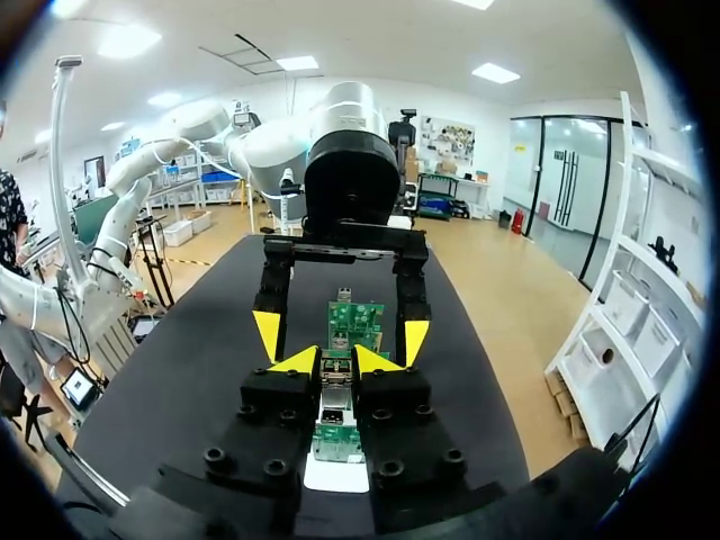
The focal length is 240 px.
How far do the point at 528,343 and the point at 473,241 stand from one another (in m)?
1.976

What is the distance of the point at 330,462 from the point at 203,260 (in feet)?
8.524

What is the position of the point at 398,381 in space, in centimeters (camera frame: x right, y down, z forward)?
(1.9, 4.3, 7.7)

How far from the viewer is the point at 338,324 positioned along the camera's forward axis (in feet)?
0.948

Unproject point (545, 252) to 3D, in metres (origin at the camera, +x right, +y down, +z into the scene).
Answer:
(3.174, -0.162, 2.793)

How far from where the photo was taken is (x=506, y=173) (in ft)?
12.764

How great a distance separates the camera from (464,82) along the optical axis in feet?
9.707

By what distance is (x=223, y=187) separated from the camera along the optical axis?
434.3 cm

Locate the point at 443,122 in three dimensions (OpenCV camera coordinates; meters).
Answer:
(1.851, -2.646, 3.629)

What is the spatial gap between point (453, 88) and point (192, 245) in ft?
16.837

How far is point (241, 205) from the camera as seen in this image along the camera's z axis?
14.142 ft

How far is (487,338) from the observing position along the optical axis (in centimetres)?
137.1

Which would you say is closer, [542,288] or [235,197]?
[542,288]

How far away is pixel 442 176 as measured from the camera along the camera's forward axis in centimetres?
384.1

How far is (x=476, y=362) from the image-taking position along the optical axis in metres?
0.352

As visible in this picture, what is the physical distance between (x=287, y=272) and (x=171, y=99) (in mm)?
5967

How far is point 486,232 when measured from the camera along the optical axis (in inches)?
132.42

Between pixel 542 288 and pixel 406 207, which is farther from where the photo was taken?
pixel 406 207

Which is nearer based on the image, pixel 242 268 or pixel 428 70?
pixel 242 268

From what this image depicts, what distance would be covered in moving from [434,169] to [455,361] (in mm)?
4449

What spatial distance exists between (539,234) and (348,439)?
459.3 centimetres

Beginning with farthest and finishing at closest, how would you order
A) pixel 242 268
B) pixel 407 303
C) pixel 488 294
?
pixel 488 294
pixel 242 268
pixel 407 303

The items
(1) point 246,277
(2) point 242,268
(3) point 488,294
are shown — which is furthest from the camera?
(3) point 488,294
